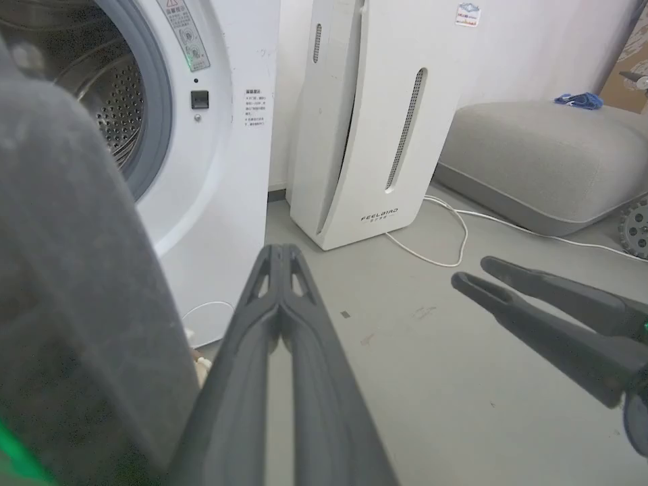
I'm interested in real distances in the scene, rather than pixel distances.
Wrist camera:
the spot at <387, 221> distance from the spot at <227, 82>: 0.677 m.
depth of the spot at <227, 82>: 0.382 m.
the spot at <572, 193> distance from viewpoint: 1.005 m.
